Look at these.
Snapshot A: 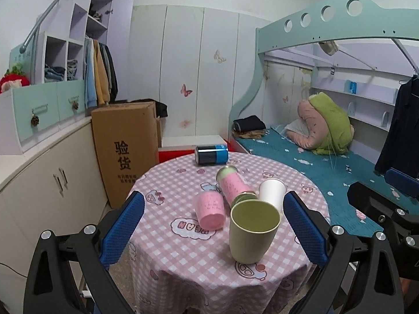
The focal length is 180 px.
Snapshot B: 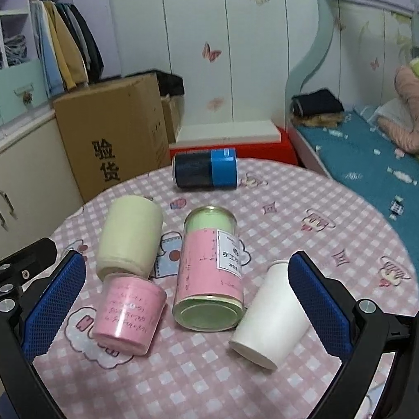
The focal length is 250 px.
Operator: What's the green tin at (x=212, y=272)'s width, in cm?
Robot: 6.3 centimeters.
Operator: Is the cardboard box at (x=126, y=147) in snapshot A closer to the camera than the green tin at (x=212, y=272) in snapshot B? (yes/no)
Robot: No.
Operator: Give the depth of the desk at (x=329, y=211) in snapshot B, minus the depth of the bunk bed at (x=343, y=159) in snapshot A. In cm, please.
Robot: -100.7 centimeters.
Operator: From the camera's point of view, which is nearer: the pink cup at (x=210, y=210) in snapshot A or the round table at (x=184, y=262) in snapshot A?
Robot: The round table.
